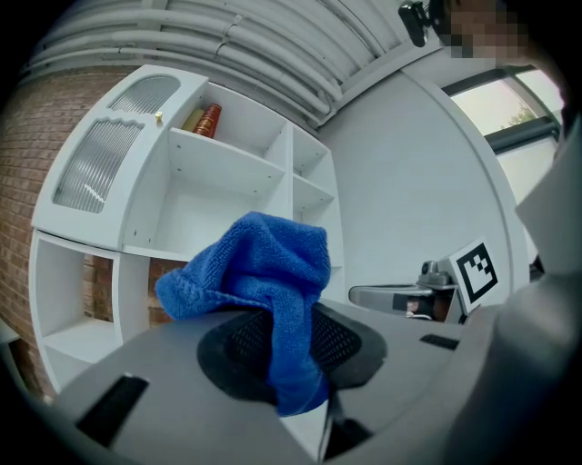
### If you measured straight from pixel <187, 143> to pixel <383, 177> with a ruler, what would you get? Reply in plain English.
Estimated: 100.6 cm.

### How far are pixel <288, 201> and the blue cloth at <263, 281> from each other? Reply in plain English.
Somewhere around 38.6 cm.

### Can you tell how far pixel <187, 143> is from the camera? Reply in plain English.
It's roughly 29.4 cm from the lens.

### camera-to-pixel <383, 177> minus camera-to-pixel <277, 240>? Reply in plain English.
It's 67.4 cm deeper.

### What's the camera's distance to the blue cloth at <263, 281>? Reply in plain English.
It's about 7.9 cm away.

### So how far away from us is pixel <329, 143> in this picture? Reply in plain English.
I'd say 116.4 cm.

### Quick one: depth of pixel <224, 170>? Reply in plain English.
It's roughly 43.2 cm from the lens.

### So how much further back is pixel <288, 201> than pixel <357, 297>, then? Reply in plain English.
About 27.8 cm.

